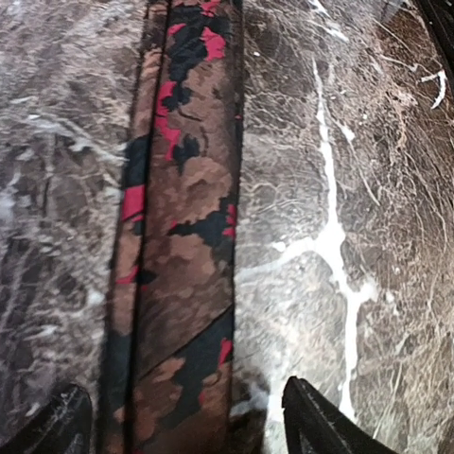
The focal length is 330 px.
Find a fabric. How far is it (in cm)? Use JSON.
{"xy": [167, 371], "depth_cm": 10.4}
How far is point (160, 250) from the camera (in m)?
0.115
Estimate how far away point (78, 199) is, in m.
0.119
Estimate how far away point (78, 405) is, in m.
0.083
